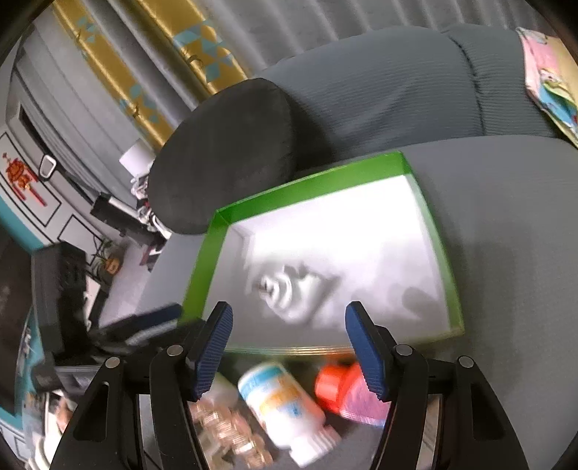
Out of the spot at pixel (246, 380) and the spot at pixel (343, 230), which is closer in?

the spot at pixel (246, 380)

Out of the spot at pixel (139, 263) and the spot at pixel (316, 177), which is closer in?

the spot at pixel (316, 177)

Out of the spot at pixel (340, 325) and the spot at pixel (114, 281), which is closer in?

the spot at pixel (340, 325)

